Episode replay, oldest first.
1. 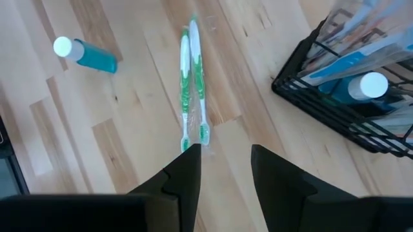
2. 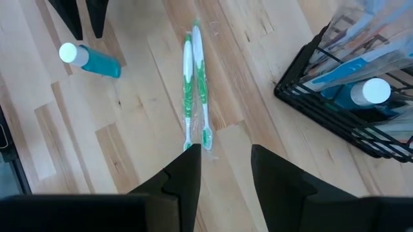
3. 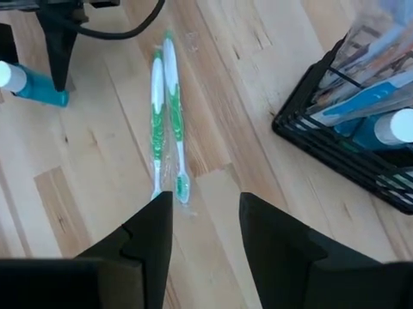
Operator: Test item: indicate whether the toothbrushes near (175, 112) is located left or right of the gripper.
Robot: left
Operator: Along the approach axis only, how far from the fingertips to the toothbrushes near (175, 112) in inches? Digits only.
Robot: 7.8
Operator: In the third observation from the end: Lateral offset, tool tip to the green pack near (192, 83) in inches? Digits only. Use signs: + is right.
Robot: -1.2
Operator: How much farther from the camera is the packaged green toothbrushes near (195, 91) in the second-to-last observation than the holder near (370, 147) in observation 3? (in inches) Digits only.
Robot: 3.4
